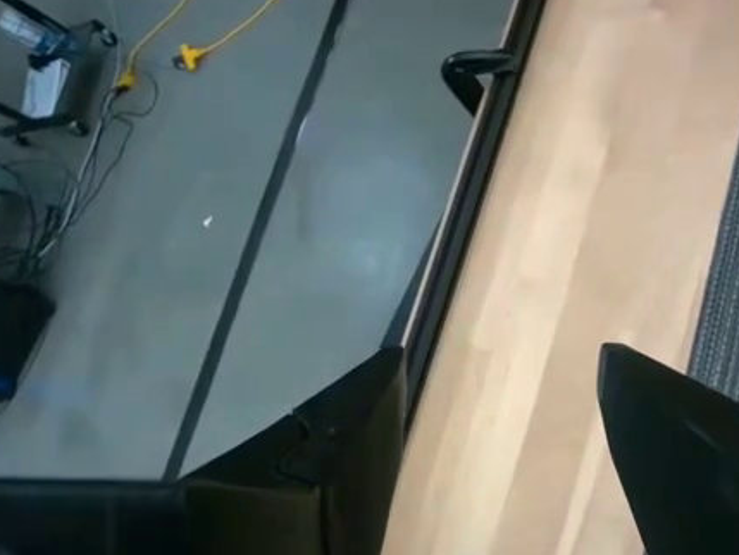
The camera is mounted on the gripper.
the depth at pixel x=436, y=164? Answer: 1.56 meters
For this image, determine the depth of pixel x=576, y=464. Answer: 0.39 meters
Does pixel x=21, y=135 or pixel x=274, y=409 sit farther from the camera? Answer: pixel x=21, y=135
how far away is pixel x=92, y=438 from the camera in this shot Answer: 1.95 meters
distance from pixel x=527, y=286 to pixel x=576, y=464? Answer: 0.14 meters
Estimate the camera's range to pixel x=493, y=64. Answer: 0.51 meters
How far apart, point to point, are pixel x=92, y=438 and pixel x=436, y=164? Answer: 1.44 meters
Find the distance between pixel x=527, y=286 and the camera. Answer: 0.46 meters
